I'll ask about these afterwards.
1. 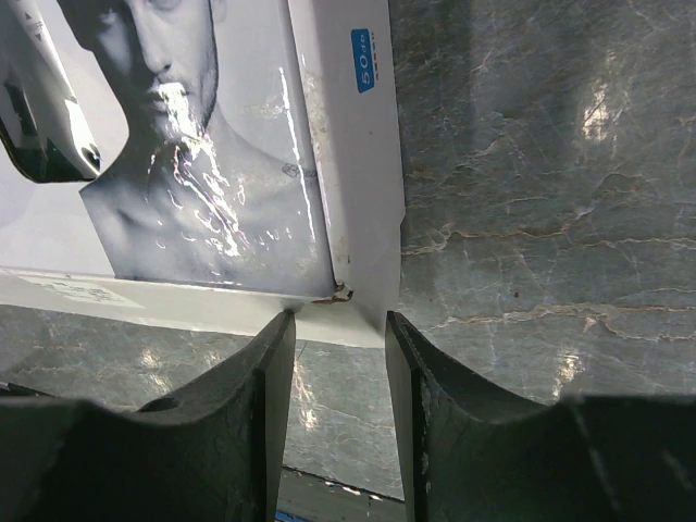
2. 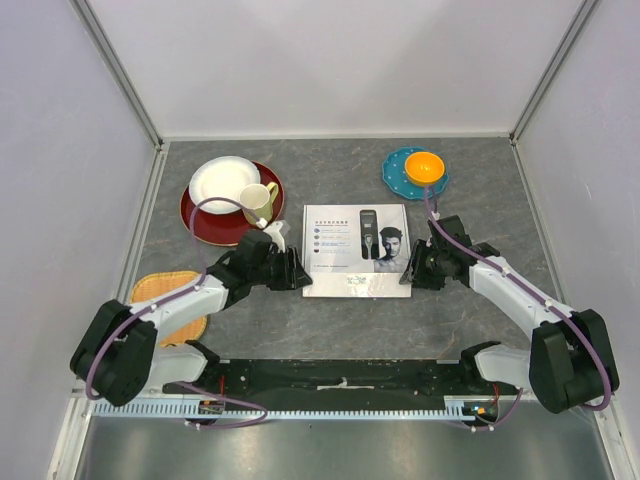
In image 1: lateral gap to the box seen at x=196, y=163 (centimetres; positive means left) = 4.0
